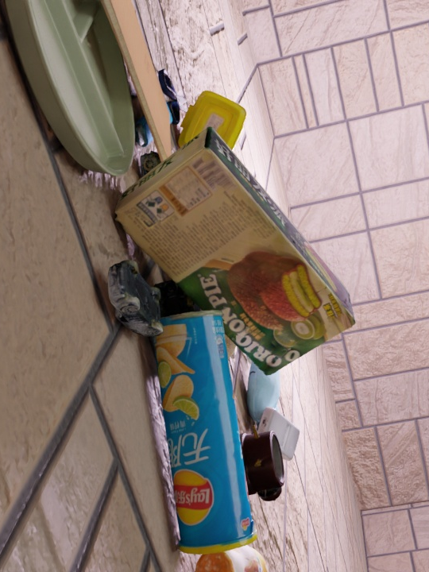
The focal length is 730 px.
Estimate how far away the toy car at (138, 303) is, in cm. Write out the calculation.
Opposite edges: (122, 261), (153, 337)
Real size parallel to the image plane ≈ 7.0 cm
Size in the image = √((153 − 122)² + (337 − 261)²) = 82 px
Depth = focal length × real size ÷ size in the image = 730 × 7.0 ÷ 82 = 62.3 cm
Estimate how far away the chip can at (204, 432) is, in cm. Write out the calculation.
Opposite edges: (185, 314), (218, 552)
Real size parallel to the image plane ≈ 22.2 cm
Size in the image = √((218 − 185)² + (552 − 314)²) = 240 px
Depth = focal length × real size ÷ size in the image = 730 × 22.2 ÷ 240 = 67.5 cm
